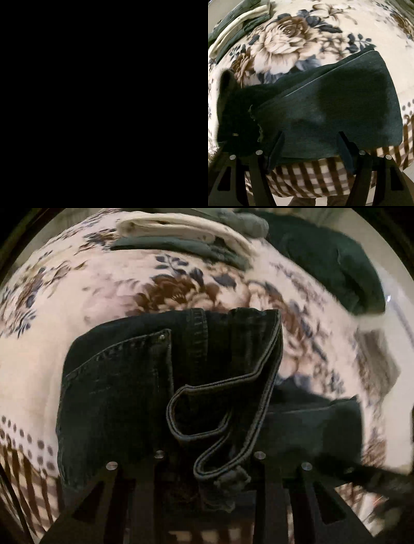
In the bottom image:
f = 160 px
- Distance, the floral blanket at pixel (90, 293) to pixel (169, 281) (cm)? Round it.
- 12 centimetres.
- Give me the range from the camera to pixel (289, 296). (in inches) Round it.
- 12 inches.
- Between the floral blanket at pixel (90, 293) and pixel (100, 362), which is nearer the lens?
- Pixel (100, 362).
